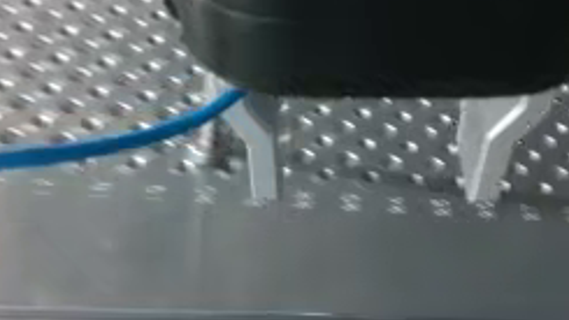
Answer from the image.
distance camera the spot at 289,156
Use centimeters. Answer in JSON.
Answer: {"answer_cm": 30.6}
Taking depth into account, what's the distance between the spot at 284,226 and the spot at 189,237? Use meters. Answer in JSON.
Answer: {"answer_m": 0.038}
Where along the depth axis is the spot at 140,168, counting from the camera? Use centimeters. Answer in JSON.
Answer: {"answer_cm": 29.0}
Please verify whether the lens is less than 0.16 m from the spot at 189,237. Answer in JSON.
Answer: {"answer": false}
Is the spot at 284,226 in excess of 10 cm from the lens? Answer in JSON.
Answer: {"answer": true}
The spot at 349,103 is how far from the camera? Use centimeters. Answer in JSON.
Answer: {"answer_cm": 33.4}
